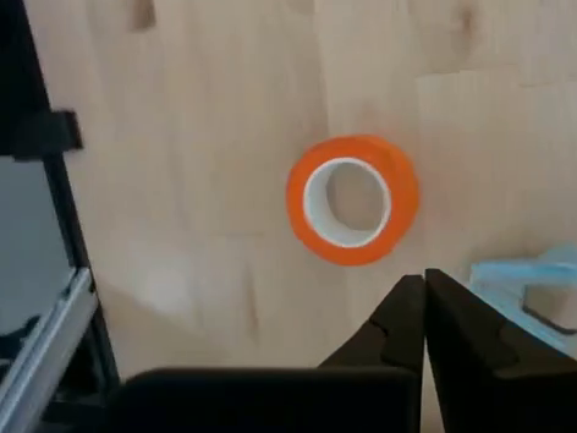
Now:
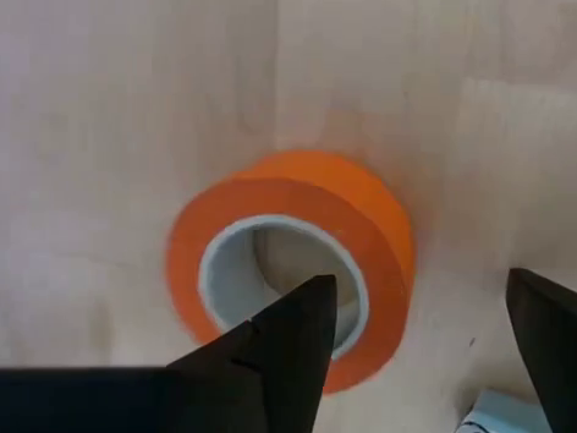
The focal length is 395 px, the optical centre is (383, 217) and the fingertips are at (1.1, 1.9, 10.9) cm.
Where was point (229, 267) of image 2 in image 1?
[317, 201]
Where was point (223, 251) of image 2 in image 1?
[314, 184]
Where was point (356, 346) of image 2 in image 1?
[385, 229]
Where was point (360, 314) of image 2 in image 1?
[385, 211]
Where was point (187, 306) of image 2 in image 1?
[298, 223]
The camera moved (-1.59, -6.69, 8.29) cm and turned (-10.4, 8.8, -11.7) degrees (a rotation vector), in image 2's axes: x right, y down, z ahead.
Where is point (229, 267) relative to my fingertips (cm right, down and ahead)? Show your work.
Match in image 1: (317, 201)
Lens distortion: small
With the camera's turn undone = (317, 201) rotated by (10.4, -8.8, 11.7) degrees = (263, 106)
Shift in y = 106 − 267 = -161 px
Pixels from centre = 106 − 217 = -111 px
Depth = (focal length × move down − pixels from centre × move ahead) / shift = (395 × (-6.69) − (-111) × 8.29) / (-161) = (-2642.55 − (-920.19)) / (-161) = -1722.36 / (-161) = 10.7 cm
Right of the camera = (x − centre x) × depth / focal length = (229 − 383) × 10.7 / 395 = -4.2 cm
Down from the camera = (y − centre y) × depth / focal length = (267 − 217) × 10.7 / 395 = 1.4 cm
Offset = (right, down, depth) − fingertips = (-4.2, 1.4, 10.7) − (1.1, 1.9, 10.9) = (-5.3, -0.5, -0.2) cm
Between the fingers? no
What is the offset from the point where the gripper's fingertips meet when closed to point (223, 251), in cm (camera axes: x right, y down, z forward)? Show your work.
Match in image 1: (314, 184)
Lens distortion: small
With the camera's turn undone = (314, 184) rotated by (10.4, -8.8, 11.7) degrees = (262, 86)
Shift in y = 86 − 251 = -165 px
Pixels from centre = 86 − 217 = -131 px
Depth = (focal length × move down − pixels from centre × move ahead) / shift = (395 × (-6.69) − (-131) × 8.29) / (-165) = (-2642.55 − (-1085.99)) / (-165) = -1556.56 / (-165) = 9.4 cm
Right of the camera = (x − centre x) × depth / focal length = (223 − 383) × 9.4 / 395 = -3.8 cm
Down from the camera = (y − centre y) × depth / focal length = (251 − 217) × 9.4 / 395 = 0.8 cm
Offset = (right, down, depth) − fingertips = (-3.8, 0.8, 9.4) − (1.1, 1.9, 10.9) = (-4.9, -1.1, -1.5) cm
Between the fingers? maybe
